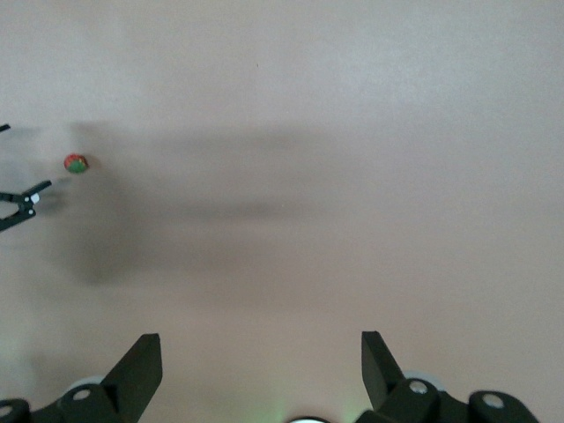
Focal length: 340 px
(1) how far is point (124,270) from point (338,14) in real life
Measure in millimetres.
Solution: I get 563 mm.
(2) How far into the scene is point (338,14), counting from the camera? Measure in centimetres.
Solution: Approximately 46.0 cm.
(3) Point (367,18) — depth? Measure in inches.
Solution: Somewhere near 18.0 in.
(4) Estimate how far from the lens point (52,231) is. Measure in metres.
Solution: Around 0.633 m.
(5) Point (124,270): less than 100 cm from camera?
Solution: yes
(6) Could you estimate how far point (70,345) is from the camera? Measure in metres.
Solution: It's about 0.720 m away.
